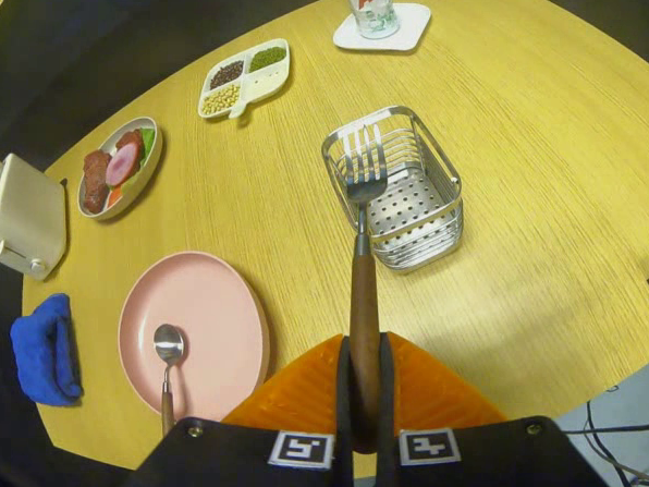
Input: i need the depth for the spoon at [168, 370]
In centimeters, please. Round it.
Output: 32
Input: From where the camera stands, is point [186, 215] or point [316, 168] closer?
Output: point [316, 168]
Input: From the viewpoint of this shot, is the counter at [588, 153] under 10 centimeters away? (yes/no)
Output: No
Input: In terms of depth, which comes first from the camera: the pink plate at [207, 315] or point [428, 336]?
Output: point [428, 336]
